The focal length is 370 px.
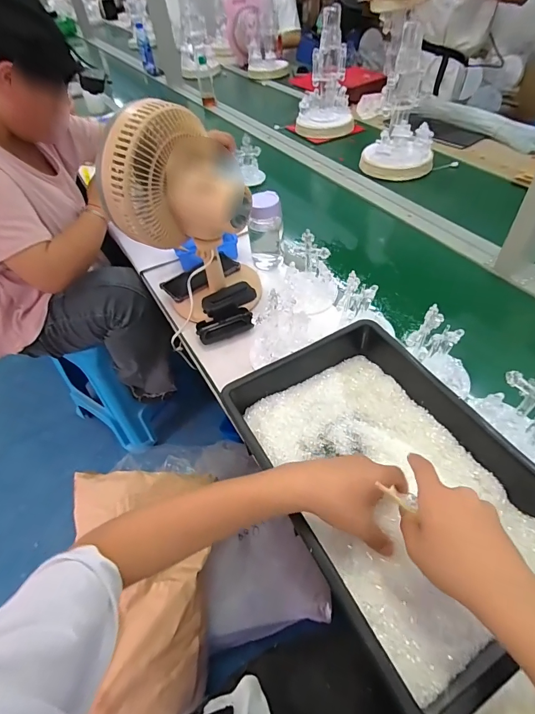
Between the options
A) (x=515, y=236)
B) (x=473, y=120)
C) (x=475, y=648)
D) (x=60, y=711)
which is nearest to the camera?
(x=60, y=711)

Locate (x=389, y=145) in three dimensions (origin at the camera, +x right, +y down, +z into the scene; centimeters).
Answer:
(35.2, -60.7, 107.2)

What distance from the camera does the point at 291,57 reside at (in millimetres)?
2327

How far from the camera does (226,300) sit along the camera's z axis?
74.4 centimetres

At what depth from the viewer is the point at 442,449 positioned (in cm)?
49.9

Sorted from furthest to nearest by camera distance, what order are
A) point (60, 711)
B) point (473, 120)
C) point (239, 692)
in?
point (473, 120) → point (239, 692) → point (60, 711)

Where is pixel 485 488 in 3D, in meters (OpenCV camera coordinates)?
(0.280, 0.169, 0.463)

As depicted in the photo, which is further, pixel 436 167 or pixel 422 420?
pixel 436 167

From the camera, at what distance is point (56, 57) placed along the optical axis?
788 millimetres

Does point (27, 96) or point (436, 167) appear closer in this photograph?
point (27, 96)

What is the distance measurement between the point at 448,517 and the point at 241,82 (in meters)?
2.46

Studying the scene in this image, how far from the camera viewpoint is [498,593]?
0.885 ft

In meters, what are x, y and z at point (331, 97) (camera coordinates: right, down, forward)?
(0.240, -0.962, 1.390)

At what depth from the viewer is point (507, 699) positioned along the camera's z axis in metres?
0.35

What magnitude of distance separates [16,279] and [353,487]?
0.91 metres

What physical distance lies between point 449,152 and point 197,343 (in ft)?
3.38

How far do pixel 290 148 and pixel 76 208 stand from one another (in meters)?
0.77

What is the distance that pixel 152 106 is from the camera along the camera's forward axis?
0.57 m

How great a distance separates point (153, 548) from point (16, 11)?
3.181 feet

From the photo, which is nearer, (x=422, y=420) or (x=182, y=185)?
(x=422, y=420)

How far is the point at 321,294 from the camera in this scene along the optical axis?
0.75 metres

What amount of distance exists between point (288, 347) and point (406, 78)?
0.88m

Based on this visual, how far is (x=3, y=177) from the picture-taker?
756 mm
